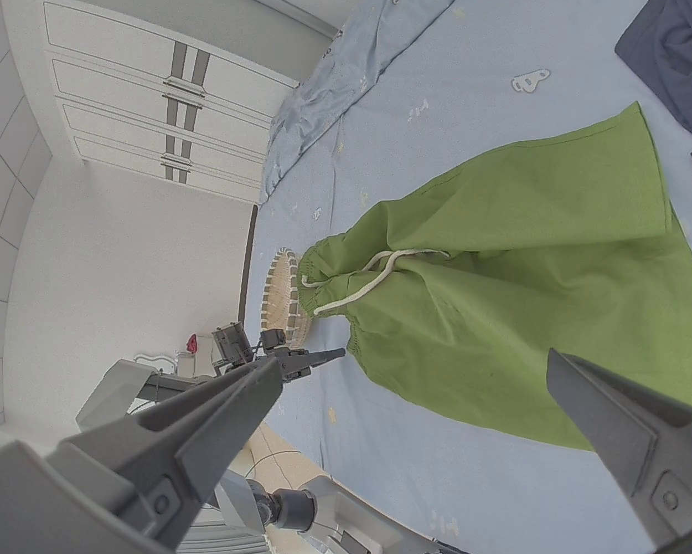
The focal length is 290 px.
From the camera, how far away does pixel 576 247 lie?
19.7cm

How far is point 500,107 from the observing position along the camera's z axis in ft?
0.943

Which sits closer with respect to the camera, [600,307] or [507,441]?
[600,307]

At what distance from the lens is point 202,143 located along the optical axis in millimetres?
1729

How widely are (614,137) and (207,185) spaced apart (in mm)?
2623

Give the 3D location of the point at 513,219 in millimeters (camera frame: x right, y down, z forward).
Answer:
(152, -49, 228)

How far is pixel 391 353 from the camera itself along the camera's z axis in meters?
0.406

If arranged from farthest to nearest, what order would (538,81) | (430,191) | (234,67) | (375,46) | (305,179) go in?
(234,67) → (305,179) → (375,46) → (430,191) → (538,81)

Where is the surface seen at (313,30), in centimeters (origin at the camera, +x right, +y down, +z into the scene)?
(-26.6, -141.1, 131.0)

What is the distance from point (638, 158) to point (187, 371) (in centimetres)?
363.3

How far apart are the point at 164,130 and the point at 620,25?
2.199 m

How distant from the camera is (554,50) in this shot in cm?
21.3

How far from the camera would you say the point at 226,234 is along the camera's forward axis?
138.41 inches

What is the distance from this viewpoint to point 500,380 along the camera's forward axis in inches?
10.36

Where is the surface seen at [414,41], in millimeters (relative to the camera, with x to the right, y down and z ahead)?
(129, -507, 476)

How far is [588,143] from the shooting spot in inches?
6.95

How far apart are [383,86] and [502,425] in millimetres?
668

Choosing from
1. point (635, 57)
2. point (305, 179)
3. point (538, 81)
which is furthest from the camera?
point (305, 179)

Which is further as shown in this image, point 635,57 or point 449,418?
point 449,418

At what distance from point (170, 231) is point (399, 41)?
3.450 metres

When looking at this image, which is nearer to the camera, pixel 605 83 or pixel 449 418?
pixel 605 83

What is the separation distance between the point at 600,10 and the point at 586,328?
36.1cm

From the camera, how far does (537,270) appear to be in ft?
0.765
